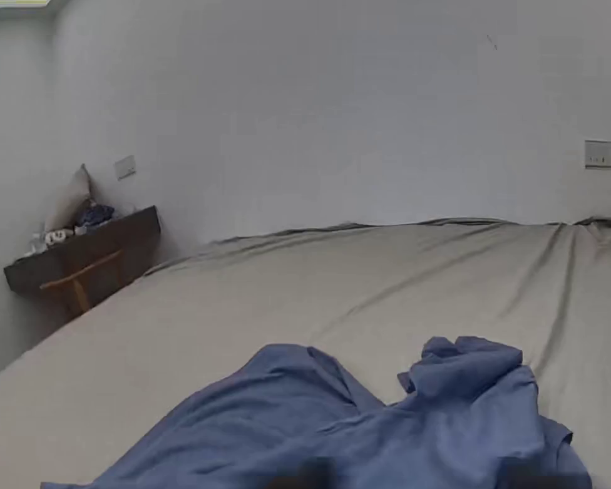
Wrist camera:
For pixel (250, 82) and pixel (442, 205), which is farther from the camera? Pixel (250, 82)
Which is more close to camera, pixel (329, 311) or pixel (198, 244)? Pixel (329, 311)
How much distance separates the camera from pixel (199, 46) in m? 1.48 meters
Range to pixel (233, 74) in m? 1.44 meters
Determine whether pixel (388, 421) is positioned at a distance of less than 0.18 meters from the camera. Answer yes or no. No
